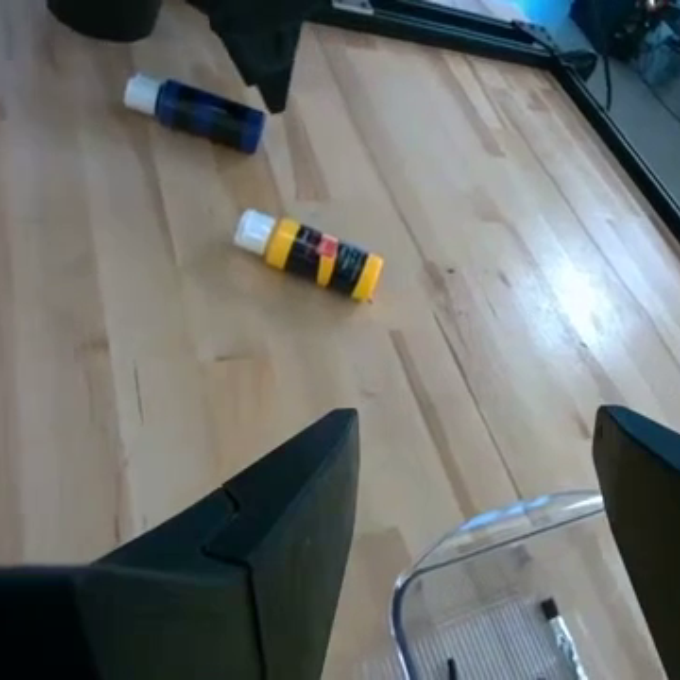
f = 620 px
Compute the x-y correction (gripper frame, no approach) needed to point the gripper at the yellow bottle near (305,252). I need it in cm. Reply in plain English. In gripper coordinates, pointing the fingers straight at the yellow bottle near (305,252) calls for a shift of 9.8 centimeters left and 3.8 centimeters down.
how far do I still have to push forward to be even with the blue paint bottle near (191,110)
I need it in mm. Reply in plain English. Looking down the gripper's axis, the fingertips are behind the blue paint bottle near (191,110) by 397 millimeters.
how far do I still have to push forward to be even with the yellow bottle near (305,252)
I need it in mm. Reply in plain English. The gripper's remaining advance to be level with the yellow bottle near (305,252) is 312 millimeters.
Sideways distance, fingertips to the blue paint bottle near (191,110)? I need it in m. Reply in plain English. Centering the tool tip on the blue paint bottle near (191,110) calls for a sideways translation of 0.195 meters left.
